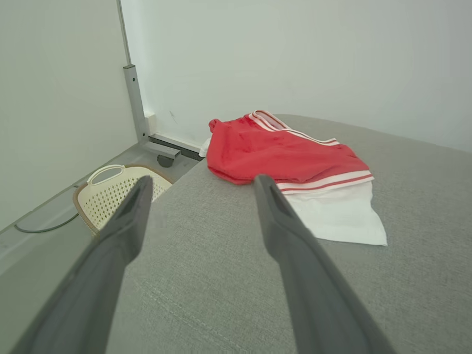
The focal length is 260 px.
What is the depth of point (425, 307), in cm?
22.6
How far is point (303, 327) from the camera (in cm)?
6.4
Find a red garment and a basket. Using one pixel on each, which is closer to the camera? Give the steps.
Red garment: pixel (257, 147), depth ≈ 40.0 cm
Basket: pixel (98, 197), depth ≈ 76.8 cm
Depths: 40.0 < 76.8
Answer: red garment
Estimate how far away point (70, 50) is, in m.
0.710
